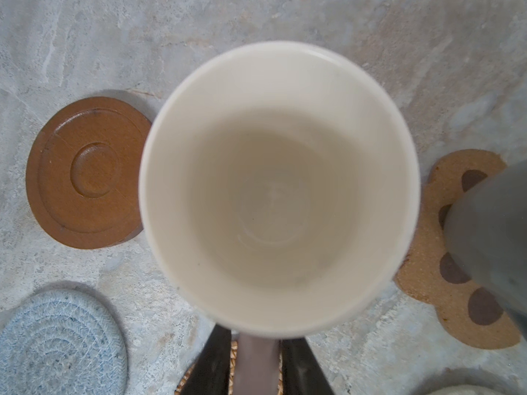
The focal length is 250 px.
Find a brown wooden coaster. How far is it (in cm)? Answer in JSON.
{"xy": [87, 146], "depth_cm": 19.5}
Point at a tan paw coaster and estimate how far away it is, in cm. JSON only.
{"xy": [429, 277], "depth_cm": 16.2}
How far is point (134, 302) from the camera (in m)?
0.186
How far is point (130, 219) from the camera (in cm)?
18.2
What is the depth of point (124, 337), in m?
0.183
